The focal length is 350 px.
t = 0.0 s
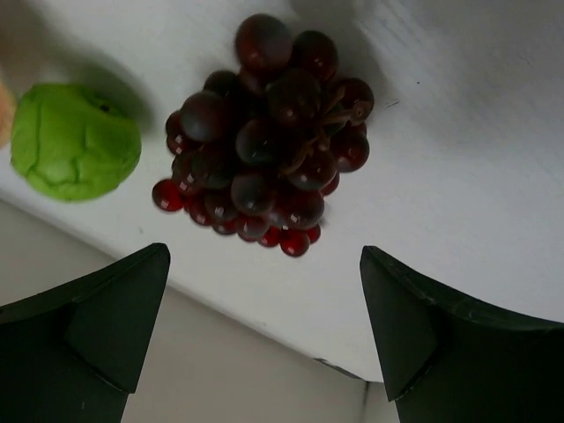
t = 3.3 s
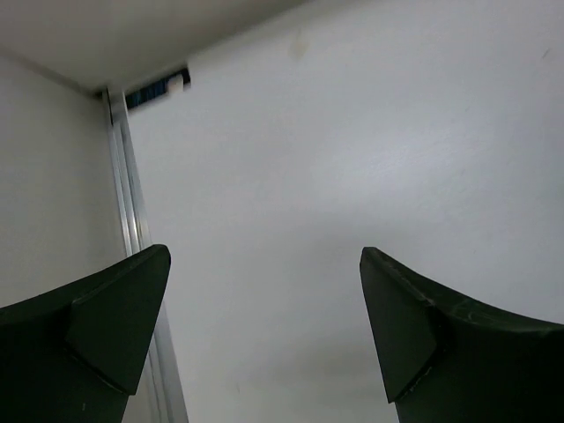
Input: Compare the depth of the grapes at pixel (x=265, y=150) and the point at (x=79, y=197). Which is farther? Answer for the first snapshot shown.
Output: the point at (x=79, y=197)
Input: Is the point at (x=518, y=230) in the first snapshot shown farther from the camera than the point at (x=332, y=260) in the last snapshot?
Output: no
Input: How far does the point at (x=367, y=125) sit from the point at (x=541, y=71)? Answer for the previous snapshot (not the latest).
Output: 7.0cm
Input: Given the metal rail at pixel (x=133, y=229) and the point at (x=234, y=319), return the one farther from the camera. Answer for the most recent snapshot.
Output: the metal rail at pixel (x=133, y=229)
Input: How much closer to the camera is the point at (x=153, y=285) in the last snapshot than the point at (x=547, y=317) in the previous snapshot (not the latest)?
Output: 13.1cm
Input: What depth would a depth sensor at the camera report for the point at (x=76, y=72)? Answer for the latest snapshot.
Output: 52.4cm
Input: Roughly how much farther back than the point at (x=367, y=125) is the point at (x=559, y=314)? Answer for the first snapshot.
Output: 8.2cm
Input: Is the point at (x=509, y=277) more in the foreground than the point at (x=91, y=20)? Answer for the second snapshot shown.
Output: yes
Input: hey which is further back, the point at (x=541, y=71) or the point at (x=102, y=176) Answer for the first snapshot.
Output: the point at (x=102, y=176)
